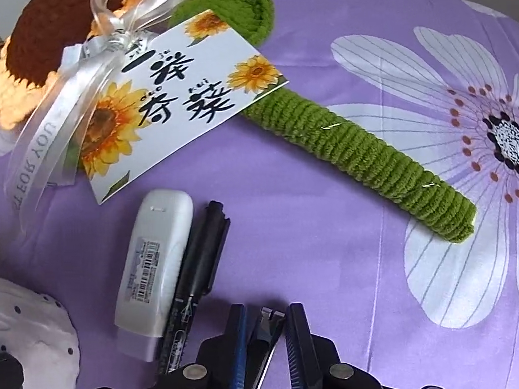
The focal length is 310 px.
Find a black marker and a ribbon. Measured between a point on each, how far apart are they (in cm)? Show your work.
Black marker: at (208, 236), depth ~ 13.4 cm
Ribbon: at (64, 112), depth ~ 12.2 cm
Offset in the image plane ~ 9.8 cm
Depth offset = 13.4 - 12.2 = 1.2 cm
Total distance = sqrt(offset in the image plane**2 + depth offset**2) = sqrt(9.8**2 + 1.2**2) = 9.9 cm
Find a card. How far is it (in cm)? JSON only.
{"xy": [197, 74], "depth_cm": 14.1}
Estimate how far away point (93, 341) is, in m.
0.13
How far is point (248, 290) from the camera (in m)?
0.13
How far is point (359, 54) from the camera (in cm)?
17.5
